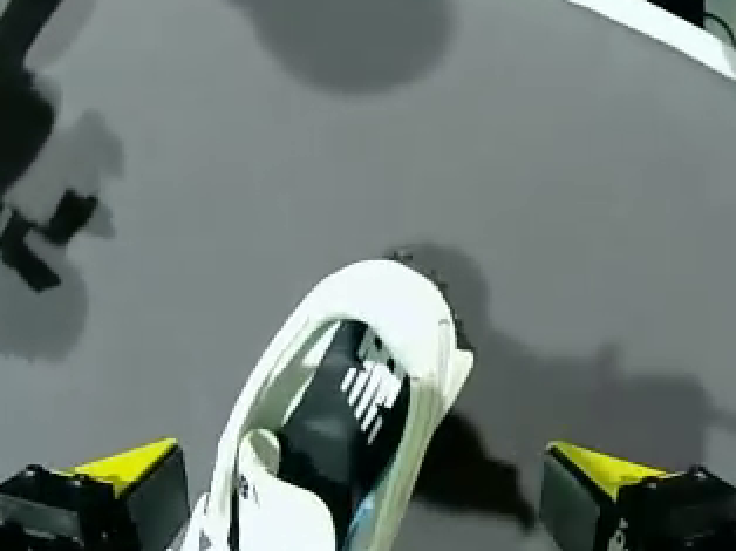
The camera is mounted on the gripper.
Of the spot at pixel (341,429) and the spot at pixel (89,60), the spot at pixel (341,429) is higher.
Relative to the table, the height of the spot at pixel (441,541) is 0.0 centimetres.
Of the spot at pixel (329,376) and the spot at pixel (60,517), the spot at pixel (329,376) is lower.
